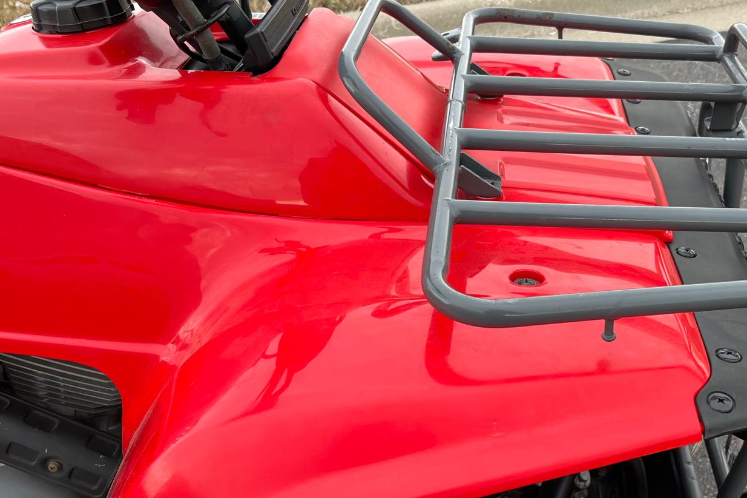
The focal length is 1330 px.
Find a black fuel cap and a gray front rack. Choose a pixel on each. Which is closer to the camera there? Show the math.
Black fuel cap: at (79, 9), depth ≈ 131.7 cm
Gray front rack: at (617, 215), depth ≈ 115.1 cm
Depths: 115.1 < 131.7
Closer to the camera: gray front rack
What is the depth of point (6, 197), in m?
1.231
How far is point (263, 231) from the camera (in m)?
1.272
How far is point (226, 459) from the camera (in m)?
1.110
